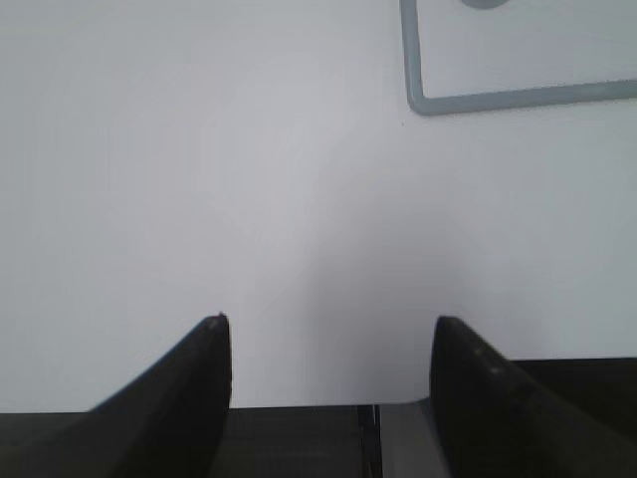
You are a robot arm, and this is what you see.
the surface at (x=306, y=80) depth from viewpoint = 29 centimeters
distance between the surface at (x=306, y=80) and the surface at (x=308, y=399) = 19 centimeters
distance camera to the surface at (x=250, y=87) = 29 centimeters
